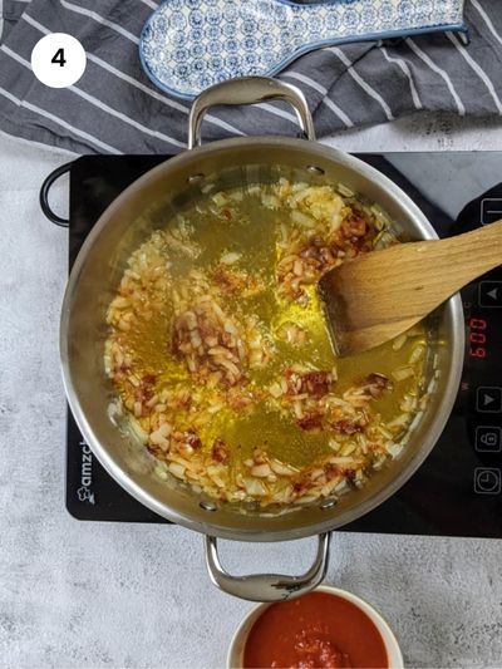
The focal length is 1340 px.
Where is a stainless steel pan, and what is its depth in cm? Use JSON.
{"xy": [106, 281], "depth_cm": 100.5}
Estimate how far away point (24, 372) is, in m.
1.122
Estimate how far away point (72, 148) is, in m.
1.102
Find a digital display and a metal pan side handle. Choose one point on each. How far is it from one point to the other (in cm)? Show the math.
Digital display: at (477, 338), depth ~ 102.5 cm
Metal pan side handle: at (249, 97), depth ~ 95.1 cm
Difference in the image plane ~ 24.5 cm
Depth difference = 102.5 - 95.1 = 7.4 cm
Distance = sqrt(difference in the image plane**2 + depth difference**2) = sqrt(24.5**2 + 7.4**2) = 25.6 cm
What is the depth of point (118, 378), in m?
1.013
